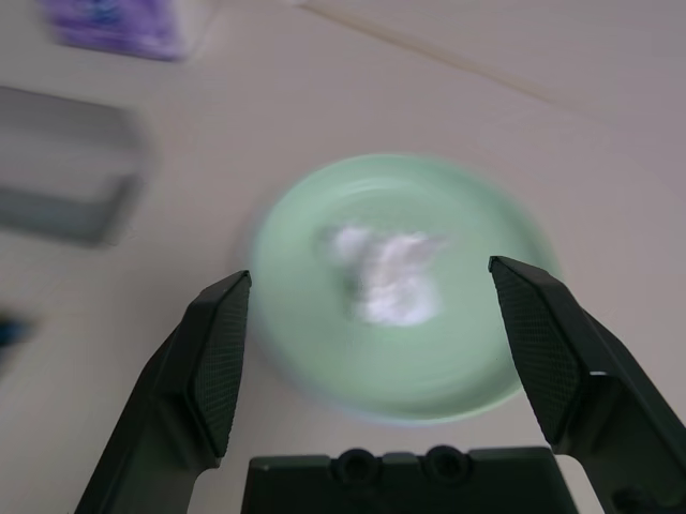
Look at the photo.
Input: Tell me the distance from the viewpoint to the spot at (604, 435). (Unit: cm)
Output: 7.6
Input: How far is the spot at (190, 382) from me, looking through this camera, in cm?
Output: 8.0
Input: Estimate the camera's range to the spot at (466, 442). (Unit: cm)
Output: 24.7
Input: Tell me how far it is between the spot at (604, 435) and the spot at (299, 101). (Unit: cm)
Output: 35.6
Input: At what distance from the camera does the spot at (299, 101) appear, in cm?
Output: 37.6
